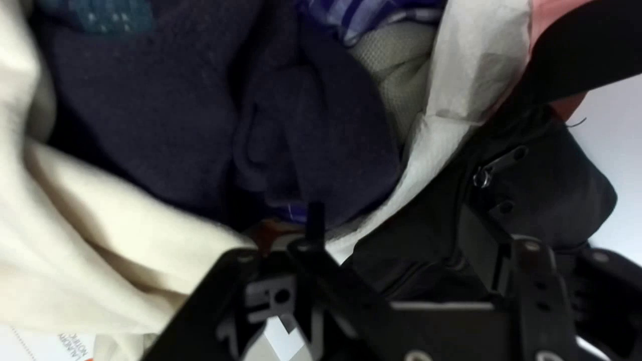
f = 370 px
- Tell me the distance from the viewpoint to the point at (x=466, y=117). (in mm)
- Around 206 millimetres.
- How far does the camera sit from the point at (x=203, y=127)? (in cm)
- Depth: 19.2 centimetres.
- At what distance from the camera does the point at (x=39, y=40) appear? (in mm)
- 158 millimetres from the camera.
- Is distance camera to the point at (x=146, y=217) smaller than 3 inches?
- nope
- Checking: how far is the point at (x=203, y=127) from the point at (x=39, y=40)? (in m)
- Looks like 0.075 metres.
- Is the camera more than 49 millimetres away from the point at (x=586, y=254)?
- yep
